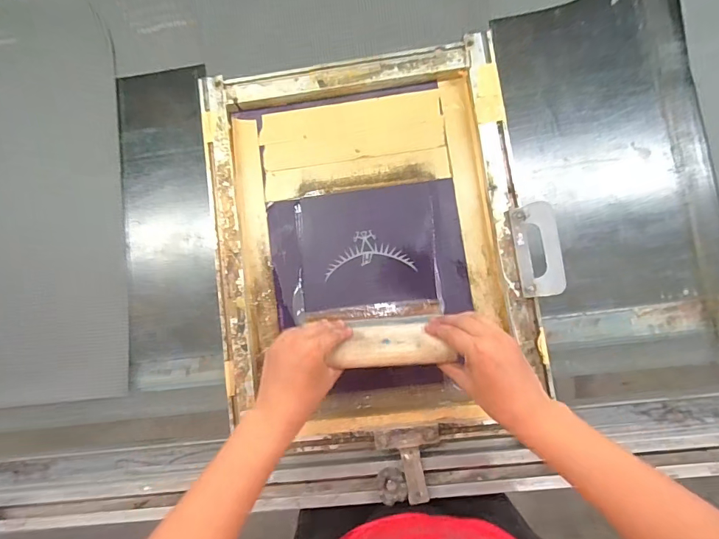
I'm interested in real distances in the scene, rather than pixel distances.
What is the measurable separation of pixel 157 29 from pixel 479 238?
0.57 metres

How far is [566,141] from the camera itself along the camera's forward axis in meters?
0.60

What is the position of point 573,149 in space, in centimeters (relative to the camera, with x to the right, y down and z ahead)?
(29.0, -16.5, 59.8)

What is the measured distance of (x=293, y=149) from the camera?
606 mm

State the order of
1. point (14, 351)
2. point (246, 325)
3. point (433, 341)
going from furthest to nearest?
point (14, 351) > point (246, 325) > point (433, 341)

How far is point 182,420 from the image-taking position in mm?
1234

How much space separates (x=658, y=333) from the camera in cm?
58.0

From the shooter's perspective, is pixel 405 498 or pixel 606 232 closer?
pixel 405 498

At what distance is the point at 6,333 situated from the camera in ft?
2.68

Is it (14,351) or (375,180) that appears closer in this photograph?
(375,180)

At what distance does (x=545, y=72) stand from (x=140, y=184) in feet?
1.98

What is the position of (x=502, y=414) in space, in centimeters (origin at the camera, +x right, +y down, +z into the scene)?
(14.1, 14.6, 43.4)

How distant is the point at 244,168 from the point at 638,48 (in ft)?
1.87

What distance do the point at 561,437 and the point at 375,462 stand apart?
0.787 feet

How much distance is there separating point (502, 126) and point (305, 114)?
0.901ft

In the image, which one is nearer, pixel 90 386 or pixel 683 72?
pixel 683 72

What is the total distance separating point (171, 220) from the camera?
0.60 meters

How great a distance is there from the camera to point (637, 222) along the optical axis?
586 millimetres

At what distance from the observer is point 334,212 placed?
600 millimetres

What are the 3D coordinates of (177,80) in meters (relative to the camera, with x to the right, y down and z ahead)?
(-0.283, -0.292, 0.627)

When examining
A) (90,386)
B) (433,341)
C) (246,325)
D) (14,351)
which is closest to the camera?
(433,341)

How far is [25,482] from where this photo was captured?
1.860 ft

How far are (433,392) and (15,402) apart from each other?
0.90 m
